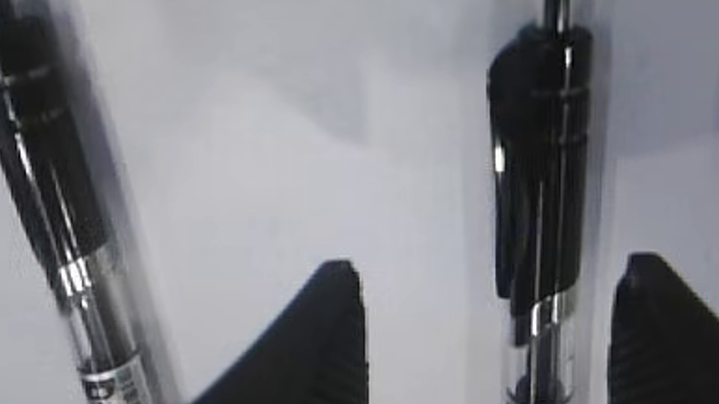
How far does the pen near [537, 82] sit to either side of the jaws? Right 0.009 m
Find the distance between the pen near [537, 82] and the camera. 0.136 m
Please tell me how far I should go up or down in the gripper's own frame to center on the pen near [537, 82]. Up 0.018 m
